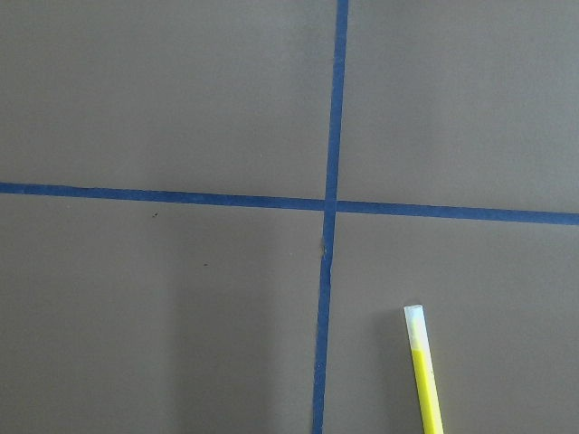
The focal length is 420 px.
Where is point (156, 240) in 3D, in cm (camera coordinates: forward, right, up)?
(38.3, -12.3, -2.2)

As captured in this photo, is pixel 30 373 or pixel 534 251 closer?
pixel 534 251

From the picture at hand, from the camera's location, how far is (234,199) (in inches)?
14.92

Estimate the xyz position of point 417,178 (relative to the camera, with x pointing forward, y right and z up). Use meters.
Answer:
(0.369, 0.112, 0.033)

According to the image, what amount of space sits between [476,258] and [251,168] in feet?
0.699

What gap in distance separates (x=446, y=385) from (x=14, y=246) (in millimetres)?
413

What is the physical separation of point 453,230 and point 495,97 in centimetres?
12.2

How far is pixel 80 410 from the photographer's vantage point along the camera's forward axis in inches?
15.12

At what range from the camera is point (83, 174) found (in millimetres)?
388

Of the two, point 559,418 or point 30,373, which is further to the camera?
point 30,373

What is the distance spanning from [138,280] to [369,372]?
0.223m

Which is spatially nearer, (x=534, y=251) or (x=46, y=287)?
(x=534, y=251)

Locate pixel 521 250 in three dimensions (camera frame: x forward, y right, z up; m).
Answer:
(0.363, 0.200, -0.031)

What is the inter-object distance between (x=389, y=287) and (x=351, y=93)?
176 millimetres

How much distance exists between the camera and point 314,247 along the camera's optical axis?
37.4cm

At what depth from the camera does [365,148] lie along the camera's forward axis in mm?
373

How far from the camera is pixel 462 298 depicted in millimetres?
365

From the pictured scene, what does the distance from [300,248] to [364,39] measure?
19.6cm

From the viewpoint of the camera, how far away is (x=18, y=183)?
392 mm

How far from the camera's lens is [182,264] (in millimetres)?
381

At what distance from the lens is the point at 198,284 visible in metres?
0.380
